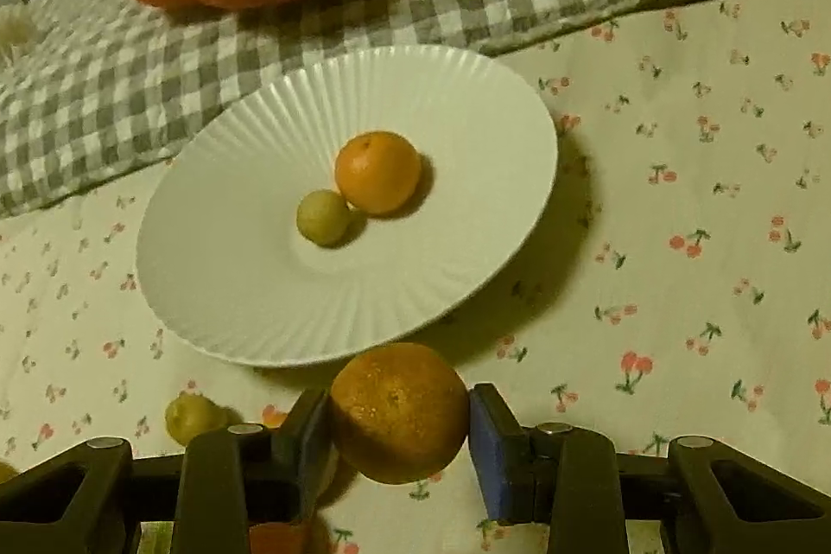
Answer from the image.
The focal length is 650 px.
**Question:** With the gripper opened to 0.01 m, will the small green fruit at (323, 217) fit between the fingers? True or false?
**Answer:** False

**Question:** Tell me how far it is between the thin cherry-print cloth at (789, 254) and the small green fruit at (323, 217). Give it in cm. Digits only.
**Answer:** 21.0

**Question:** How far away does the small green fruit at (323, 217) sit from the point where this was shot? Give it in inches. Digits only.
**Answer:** 12.0

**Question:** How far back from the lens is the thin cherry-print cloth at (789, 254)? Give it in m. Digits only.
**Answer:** 0.229

